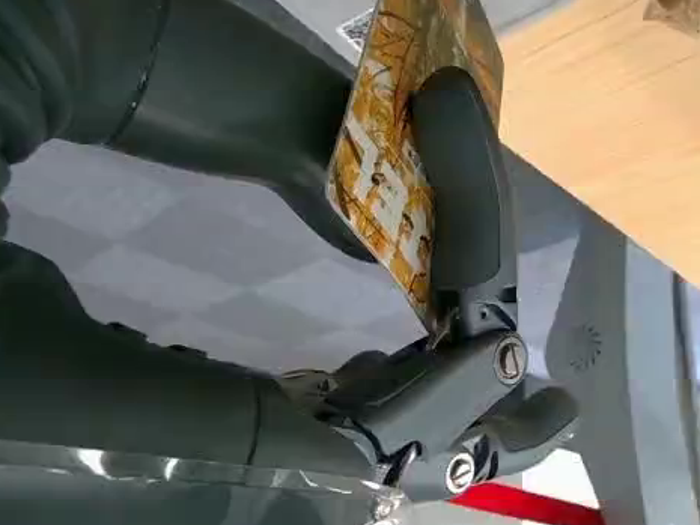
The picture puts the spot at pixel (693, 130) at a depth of 27.1 cm.
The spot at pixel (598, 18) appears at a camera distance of 22.5 cm.
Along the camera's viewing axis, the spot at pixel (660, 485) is 109.0 cm out.
